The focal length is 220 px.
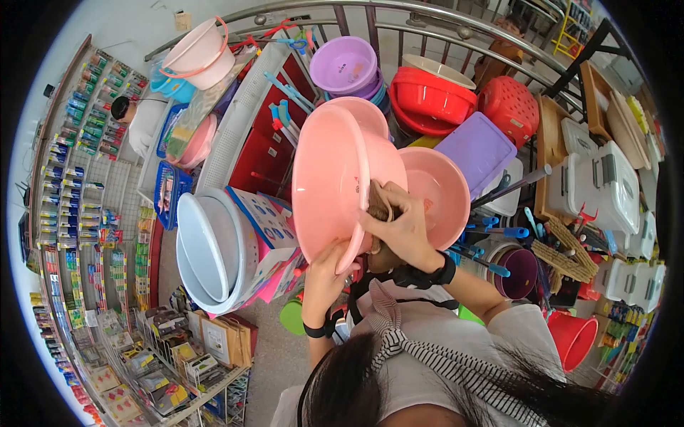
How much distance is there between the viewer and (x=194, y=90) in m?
0.847

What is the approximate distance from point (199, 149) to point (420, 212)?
910 millimetres

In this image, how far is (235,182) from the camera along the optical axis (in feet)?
3.304

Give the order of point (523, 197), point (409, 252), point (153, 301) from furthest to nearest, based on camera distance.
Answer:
point (153, 301)
point (523, 197)
point (409, 252)

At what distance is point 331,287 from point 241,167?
90.4 centimetres

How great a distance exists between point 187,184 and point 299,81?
0.906m

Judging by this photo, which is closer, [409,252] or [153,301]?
[409,252]

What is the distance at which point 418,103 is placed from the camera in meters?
0.773

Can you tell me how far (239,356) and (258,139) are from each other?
1512 mm

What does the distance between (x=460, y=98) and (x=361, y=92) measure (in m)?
0.462

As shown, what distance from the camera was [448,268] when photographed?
0.282 m

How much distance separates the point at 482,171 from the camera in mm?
736

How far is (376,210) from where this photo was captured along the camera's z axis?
0.285 meters

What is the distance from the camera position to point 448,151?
0.782 m

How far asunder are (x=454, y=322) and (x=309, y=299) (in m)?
0.239

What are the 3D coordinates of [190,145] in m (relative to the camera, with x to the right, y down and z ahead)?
(-0.651, -0.283, 0.759)

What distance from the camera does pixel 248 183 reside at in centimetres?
112.0

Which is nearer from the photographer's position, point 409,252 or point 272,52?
point 409,252

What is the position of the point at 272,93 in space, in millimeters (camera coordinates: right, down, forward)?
(-363, -627, 1011)

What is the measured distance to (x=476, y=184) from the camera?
732mm

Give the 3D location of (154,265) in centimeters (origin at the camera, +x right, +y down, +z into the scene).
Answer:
(-199.7, 59.3, 166.2)

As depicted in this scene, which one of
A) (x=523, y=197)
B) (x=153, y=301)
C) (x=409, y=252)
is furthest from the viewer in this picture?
(x=153, y=301)

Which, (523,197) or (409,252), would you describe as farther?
(523,197)
